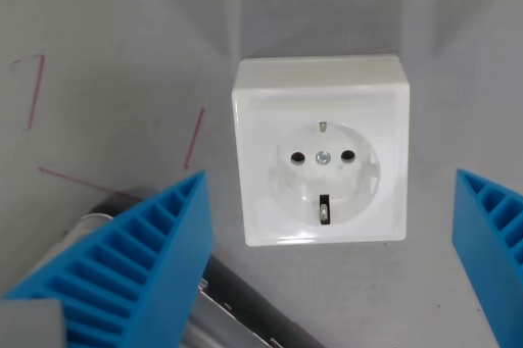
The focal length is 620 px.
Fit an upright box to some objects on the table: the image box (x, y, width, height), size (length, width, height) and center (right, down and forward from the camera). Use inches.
white power socket: [233, 55, 177, 191], [2.4, 2.3, 2.0], [0.9, -0.5, 9.3] in

